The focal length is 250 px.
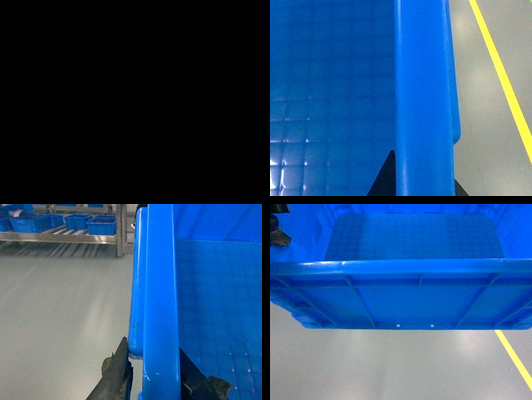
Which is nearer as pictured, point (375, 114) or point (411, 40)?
point (411, 40)

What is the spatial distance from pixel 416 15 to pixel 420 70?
0.02 meters

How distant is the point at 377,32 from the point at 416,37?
7.62 inches

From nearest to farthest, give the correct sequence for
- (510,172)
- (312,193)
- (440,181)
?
(440,181)
(312,193)
(510,172)

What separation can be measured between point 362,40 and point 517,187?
1.17 metres

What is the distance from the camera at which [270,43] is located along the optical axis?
0.26 meters

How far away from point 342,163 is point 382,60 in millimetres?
108

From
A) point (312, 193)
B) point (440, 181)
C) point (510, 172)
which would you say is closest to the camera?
point (440, 181)

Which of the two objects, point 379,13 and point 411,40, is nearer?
point 411,40

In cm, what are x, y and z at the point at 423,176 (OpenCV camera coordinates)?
(0.6, 2.1, 6.7)

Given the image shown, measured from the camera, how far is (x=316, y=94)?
242mm

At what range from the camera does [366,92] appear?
0.795ft

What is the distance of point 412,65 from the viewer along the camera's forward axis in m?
0.07

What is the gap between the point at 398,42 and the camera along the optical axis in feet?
0.24

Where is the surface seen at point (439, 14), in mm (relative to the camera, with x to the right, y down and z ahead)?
(12, -26, 76)

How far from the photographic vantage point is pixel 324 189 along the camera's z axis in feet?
0.72

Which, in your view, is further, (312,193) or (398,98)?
(312,193)

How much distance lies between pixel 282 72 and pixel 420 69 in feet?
0.72

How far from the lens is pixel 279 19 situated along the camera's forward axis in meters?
0.26

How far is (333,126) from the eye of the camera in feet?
0.77

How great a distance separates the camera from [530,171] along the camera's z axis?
3.963 ft

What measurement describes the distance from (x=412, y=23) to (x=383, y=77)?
0.17m

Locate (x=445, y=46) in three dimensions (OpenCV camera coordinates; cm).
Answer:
(1.3, -1.5, 7.5)
